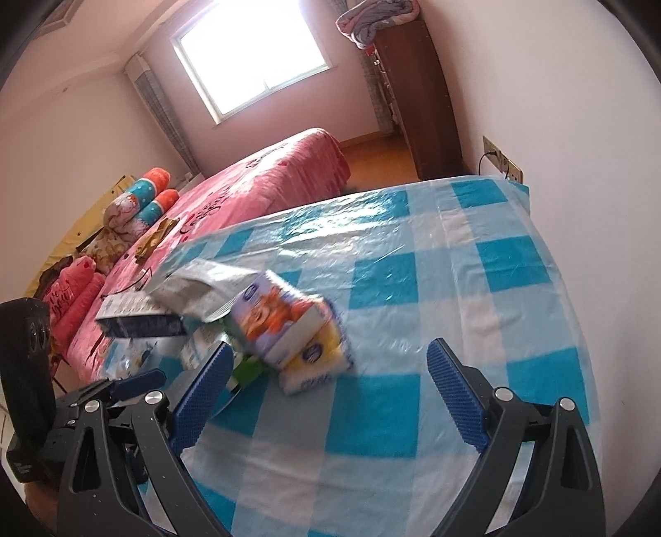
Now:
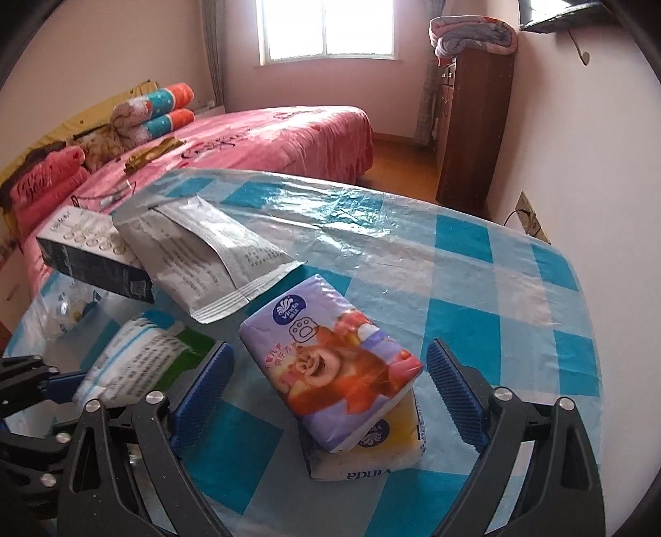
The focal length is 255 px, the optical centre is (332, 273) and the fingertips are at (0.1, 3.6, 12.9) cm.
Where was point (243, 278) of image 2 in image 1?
[230, 294]
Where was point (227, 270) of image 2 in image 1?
[219, 292]
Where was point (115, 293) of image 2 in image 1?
[160, 336]
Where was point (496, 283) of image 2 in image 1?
[412, 229]
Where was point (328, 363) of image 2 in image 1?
[264, 313]
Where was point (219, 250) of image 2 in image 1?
[213, 283]
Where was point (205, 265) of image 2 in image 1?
[207, 294]
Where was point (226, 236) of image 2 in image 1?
[217, 275]
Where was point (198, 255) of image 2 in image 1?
[202, 290]
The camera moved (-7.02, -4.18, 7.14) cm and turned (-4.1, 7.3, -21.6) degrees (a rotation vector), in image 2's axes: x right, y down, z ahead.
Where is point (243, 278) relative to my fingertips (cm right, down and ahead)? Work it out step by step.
Same point in image 1: (230, 294)
Lens distortion: too large to triangulate
Depth ~ 14.8 cm
Right of the camera ~ -5.4 cm
Down from the camera ~ 0.3 cm
Offset = (right, down, depth) - fingertips = (-5.4, 0.3, 14.8) - (0.1, 3.6, 12.9) = (-5.5, -3.3, 1.9) cm
Would the fingertips close on that exact spot? no
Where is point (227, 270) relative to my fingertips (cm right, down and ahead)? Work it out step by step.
Same point in image 1: (219, 292)
Lens distortion: small
Without the rotation = (219, 292) rotated by (4.1, -7.3, 21.6) degrees = (182, 222)
Disparity in y = 222 - 270 = -48 px
Pixels from centre = 222 - 273 = -51 px
Depth = (focal length * move down - pixels from centre * move ahead) / disparity = (255 * (-4.18) - (-51) * 7.14) / (-48) = (-1065.9 - (-364.14)) / (-48) = -701.76 / (-48) = 14.6 cm
Right of the camera ~ -6.4 cm
Down from the camera ~ -0.2 cm
Offset = (right, down, depth) - fingertips = (-6.4, -0.2, 14.6) - (0.1, 3.6, 12.9) = (-6.5, -3.8, 1.7) cm
Would the fingertips close on that exact spot? no
